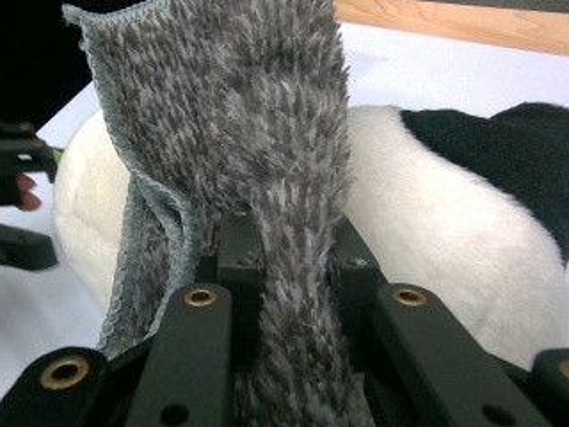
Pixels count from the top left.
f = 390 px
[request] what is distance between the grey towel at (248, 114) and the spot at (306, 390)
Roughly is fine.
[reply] 6cm
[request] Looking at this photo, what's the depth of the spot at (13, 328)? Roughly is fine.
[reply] 30cm
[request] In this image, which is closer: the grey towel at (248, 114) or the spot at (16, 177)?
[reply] The grey towel at (248, 114)
